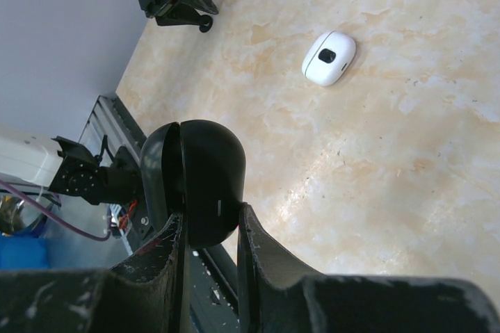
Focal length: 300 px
1. Width across the charging case, please.
43 mm.
